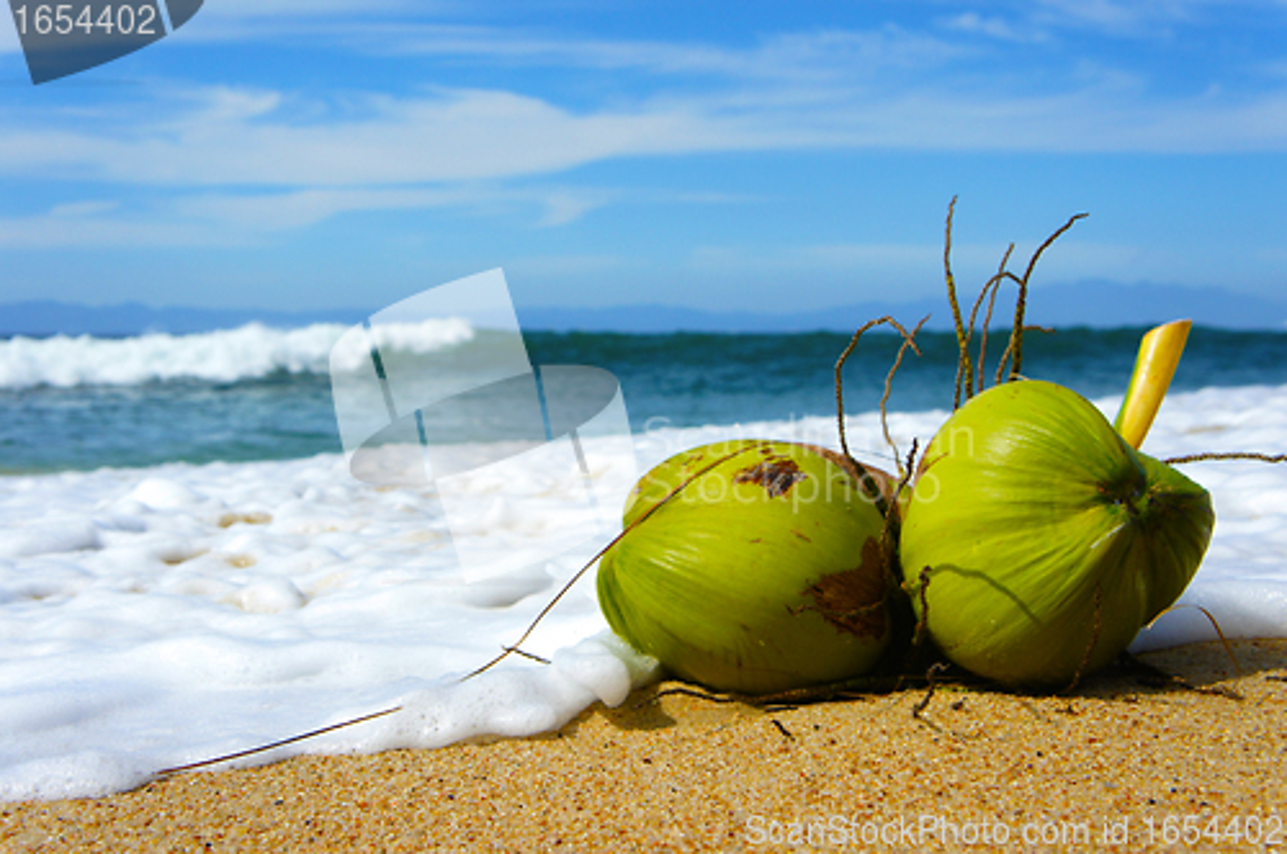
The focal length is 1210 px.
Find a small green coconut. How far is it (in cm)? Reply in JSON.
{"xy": [1046, 536], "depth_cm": 64.7}
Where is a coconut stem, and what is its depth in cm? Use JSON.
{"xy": [956, 312], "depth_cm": 73.4}
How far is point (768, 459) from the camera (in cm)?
72.7
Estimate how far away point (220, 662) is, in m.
0.931
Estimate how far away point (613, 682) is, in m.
0.759
